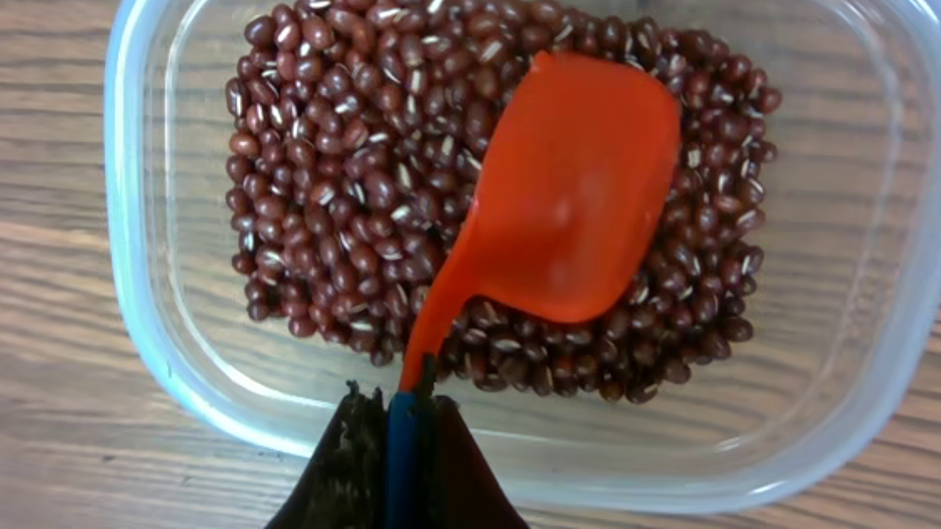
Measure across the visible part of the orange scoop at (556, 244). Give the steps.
Actual size ≈ 3.8 cm
Edge pixels: (471, 209), (631, 276)
Size in the image = √((631 − 471)² + (276 − 209)²) = 173 px
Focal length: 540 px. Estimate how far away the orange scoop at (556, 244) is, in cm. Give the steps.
Distance from the camera = focal length × actual size / size in the image = 540 × 3.8 / 173 = 11.9 cm
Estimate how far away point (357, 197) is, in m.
0.13
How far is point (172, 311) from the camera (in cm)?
19.4
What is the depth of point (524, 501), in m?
0.20
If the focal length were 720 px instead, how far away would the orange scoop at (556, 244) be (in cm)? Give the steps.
Distance from the camera = focal length × actual size / size in the image = 720 × 3.8 / 173 = 15.8 cm
